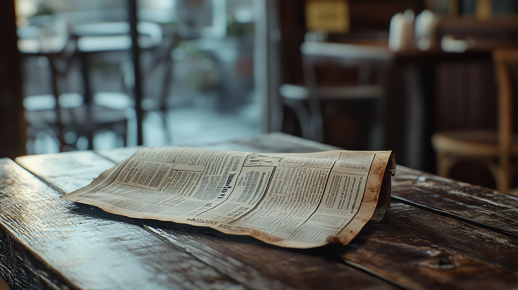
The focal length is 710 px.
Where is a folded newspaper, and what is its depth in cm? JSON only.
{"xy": [250, 191], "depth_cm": 78.4}
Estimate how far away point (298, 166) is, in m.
0.792
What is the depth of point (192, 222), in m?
0.749
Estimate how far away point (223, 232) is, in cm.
74.0
